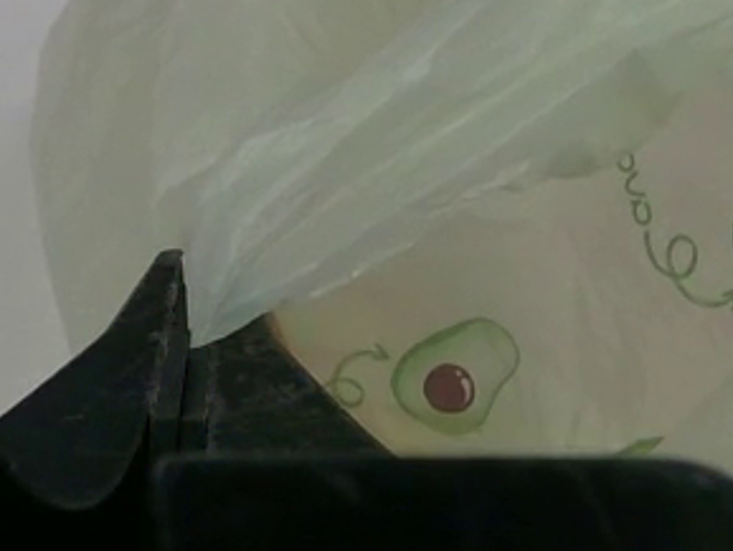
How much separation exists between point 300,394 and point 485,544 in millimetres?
60

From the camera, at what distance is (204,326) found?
111 millimetres

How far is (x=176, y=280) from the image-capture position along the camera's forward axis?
0.128 meters

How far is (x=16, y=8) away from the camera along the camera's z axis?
1.614ft

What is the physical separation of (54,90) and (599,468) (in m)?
0.475

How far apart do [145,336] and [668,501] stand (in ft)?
0.260

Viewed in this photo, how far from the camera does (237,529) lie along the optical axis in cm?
3.3

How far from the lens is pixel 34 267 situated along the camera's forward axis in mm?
460

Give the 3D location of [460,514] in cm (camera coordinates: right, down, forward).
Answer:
(0.3, 0.8, 3.4)

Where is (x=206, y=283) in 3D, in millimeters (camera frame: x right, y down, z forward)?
(-21, 1, 127)

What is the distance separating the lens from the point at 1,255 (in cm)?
46.1

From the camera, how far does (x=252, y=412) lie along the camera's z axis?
0.088m

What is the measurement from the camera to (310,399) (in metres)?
0.092

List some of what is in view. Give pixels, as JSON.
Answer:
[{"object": "plastic bag", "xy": [559, 41]}]
